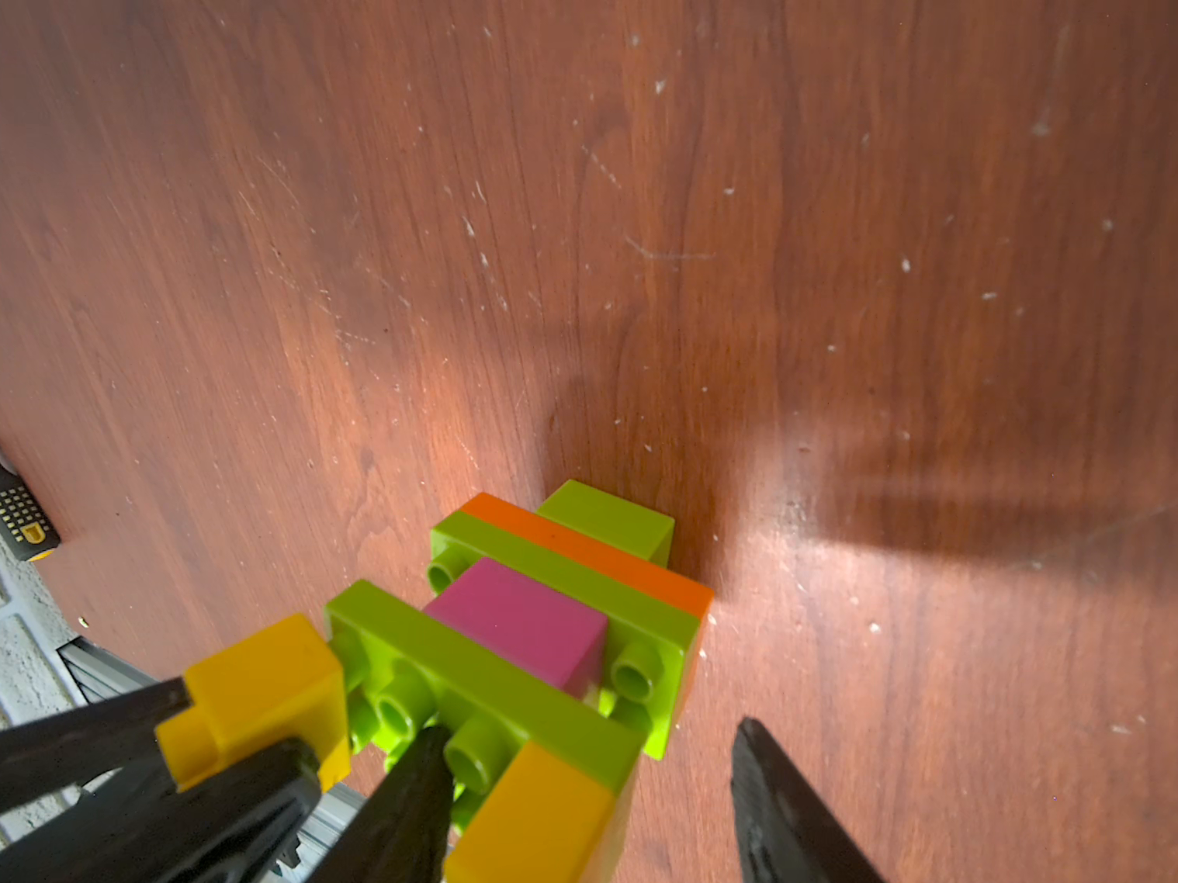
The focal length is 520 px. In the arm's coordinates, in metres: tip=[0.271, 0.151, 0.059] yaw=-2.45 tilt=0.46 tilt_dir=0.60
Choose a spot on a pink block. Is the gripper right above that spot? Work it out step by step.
Pink block: pixel (511, 612)
Where the gripper would land: (628, 701)
Offset right in the image ~ -0.022 m
Offset up in the image ~ 0.019 m
Image right, in the arm's axes = (cos(yaw), sin(yaw)) = (cos(-2.45), sin(-2.45)) = (-0.770, -0.638)
Image up, in the arm's axes = (-sin(yaw), cos(yaw)) = (0.638, -0.770)
Move = offset right * image right + offset up * image up = -0.022 * (-0.770, -0.638) + 0.019 * (0.638, -0.770) = (0.029, -0.001) m
Goal = tip + move = (0.271, 0.151) + (0.029, -0.001) = (0.300, 0.150) m
Distance to move = sqrt(0.029**2 + (-0.001)**2) = 0.029 m
Lined up (within 0.02 m)? 0.029 >= 0.02, so no
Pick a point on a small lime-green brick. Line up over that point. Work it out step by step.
Small lime-green brick: pixel (583, 509)
Where the gripper would land: (628, 701)
Offset right in the image ~ -0.027 m
Offset up in the image ~ 0.020 m
Image right, in the arm's axes = (cos(yaw), sin(yaw)) = (cos(-2.45), sin(-2.45)) = (-0.770, -0.638)
Image up, in the arm's axes = (-sin(yaw), cos(yaw)) = (0.638, -0.770)
Move = offset right * image right + offset up * image up = -0.027 * (-0.770, -0.638) + 0.020 * (0.638, -0.770) = (0.034, 0.002) m
Goal = tip + move = (0.271, 0.151) + (0.034, 0.002) = (0.305, 0.153) m
Distance to move = sqrt(0.034**2 + 0.002**2) = 0.034 m
Lined up already (within 0.02 m)? 0.034 >= 0.02, so no
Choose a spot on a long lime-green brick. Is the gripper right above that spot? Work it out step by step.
Long lime-green brick: pixel (382, 628)
Where the gripper would land: (628, 701)
Offset right in the image ~ -0.038 m
Offset up in the image ~ 0.021 m
Image right, in the arm's axes = (cos(yaw), sin(yaw)) = (cos(-2.45), sin(-2.45)) = (-0.770, -0.638)
Image up, in the arm's axes = (-sin(yaw), cos(yaw)) = (0.638, -0.770)
Move = offset right * image right + offset up * image up = -0.038 * (-0.770, -0.638) + 0.021 * (0.638, -0.770) = (0.043, 0.008) m
Goal = tip + move = (0.271, 0.151) + (0.043, 0.008) = (0.314, 0.159) m
Distance to move = sqrt(0.043**2 + 0.008**2) = 0.044 m
Lined up (within 0.02 m)? 0.044 >= 0.02, so no
